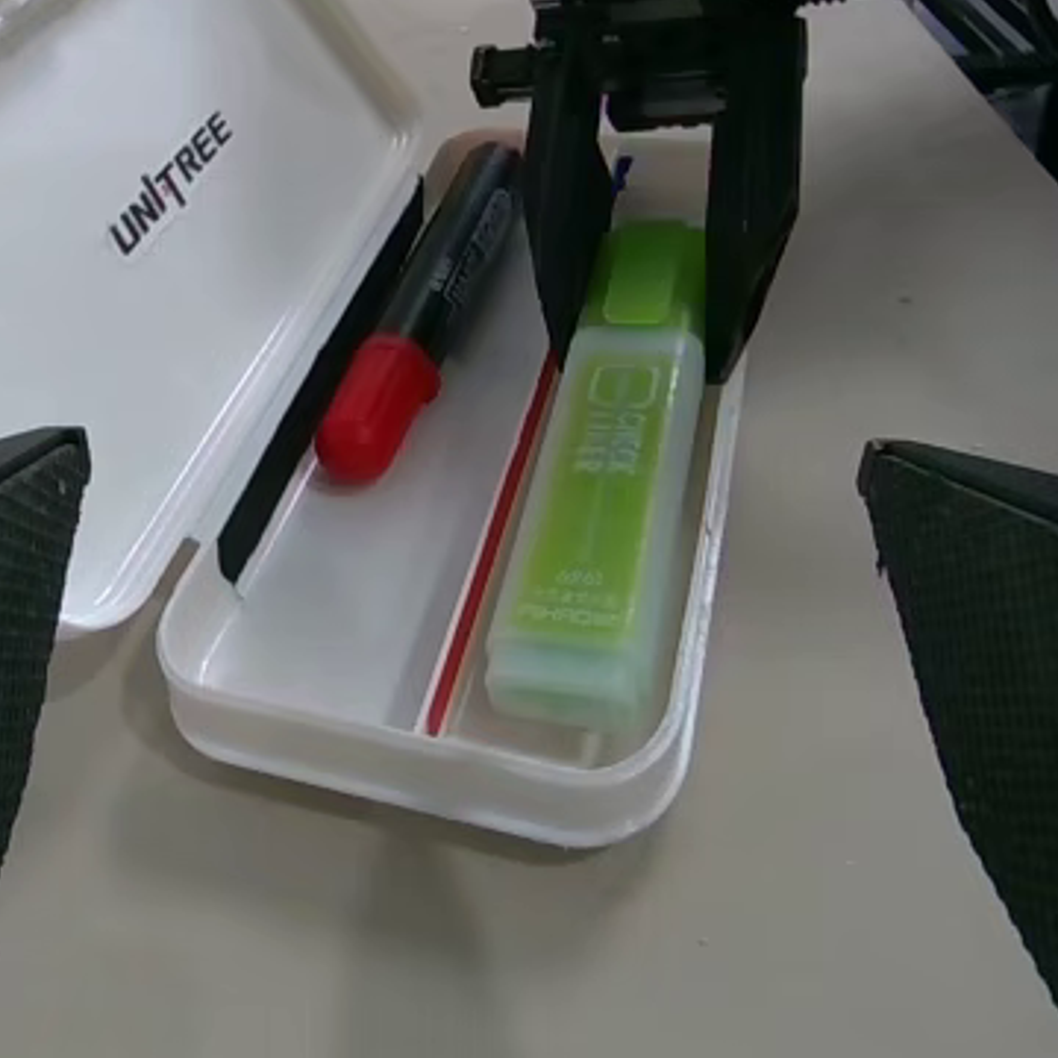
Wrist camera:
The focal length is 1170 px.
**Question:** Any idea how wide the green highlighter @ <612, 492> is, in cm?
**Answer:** Roughly 2.6 centimetres.

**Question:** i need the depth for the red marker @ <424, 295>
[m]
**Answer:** Roughly 0.255 metres.

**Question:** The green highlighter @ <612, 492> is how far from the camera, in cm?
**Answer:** Roughly 19.8 centimetres.

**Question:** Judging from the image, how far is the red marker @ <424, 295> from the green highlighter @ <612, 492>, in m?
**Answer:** Roughly 0.075 metres.

